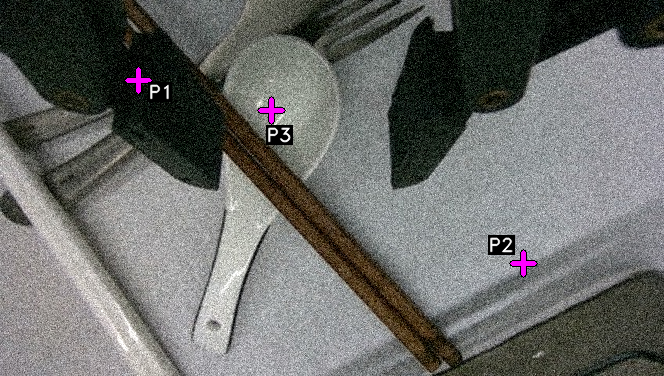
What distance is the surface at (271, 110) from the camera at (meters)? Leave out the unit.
0.133
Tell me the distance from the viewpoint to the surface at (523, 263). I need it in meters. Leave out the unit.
0.143
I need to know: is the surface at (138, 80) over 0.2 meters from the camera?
no
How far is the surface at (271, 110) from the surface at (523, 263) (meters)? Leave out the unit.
0.122
